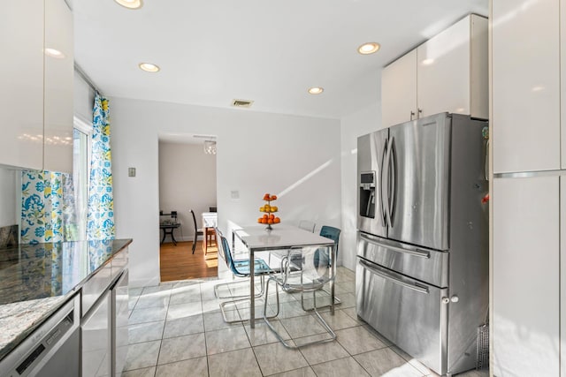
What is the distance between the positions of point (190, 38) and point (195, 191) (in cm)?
549

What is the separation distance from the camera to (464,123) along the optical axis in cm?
178

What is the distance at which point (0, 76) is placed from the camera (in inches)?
42.0

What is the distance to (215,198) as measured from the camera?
7.37 metres

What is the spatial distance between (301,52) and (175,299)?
115 inches

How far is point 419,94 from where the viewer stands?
7.18 feet

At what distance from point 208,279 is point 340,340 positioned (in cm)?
220

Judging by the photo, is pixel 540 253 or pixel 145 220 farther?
pixel 145 220

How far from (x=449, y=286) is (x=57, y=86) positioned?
103 inches

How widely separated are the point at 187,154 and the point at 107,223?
14.0ft

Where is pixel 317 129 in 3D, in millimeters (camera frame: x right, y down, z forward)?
(546, -950, 4395)

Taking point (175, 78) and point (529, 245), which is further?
point (175, 78)

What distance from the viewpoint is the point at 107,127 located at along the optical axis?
128 inches

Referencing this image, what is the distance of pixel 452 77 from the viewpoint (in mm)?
1927

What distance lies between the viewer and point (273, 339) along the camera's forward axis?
2.33 metres

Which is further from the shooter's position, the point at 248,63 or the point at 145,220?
the point at 145,220

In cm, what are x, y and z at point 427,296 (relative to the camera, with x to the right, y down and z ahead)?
(97, 72, 184)

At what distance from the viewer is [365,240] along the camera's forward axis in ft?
7.95

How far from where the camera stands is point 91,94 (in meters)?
3.08

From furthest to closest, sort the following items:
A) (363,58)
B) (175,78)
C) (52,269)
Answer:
(175,78), (363,58), (52,269)

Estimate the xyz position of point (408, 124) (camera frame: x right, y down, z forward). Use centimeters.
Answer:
(91, -47, 200)

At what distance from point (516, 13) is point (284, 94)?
2.30 m

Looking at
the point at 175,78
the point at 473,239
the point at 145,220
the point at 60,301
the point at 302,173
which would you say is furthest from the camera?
the point at 302,173
